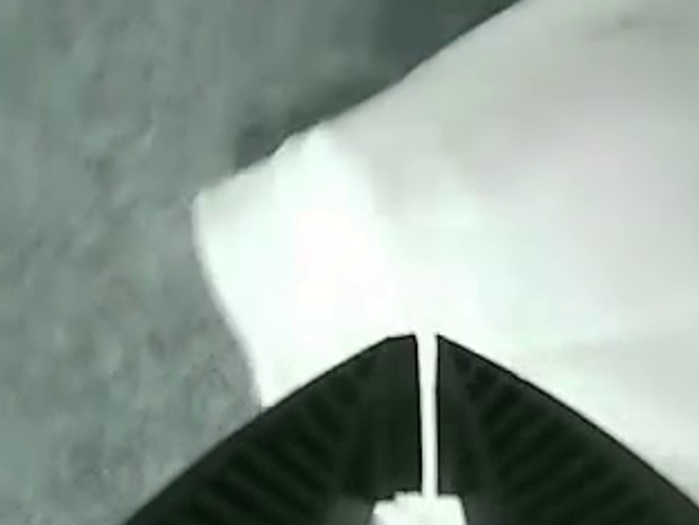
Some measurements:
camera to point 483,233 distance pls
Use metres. approximately 0.191 m
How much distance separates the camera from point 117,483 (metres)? approximately 0.232 m
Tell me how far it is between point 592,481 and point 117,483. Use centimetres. approximately 15.2 cm
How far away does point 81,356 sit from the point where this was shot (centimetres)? approximately 22.7 cm
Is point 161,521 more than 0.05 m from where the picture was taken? yes
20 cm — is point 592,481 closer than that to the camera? yes
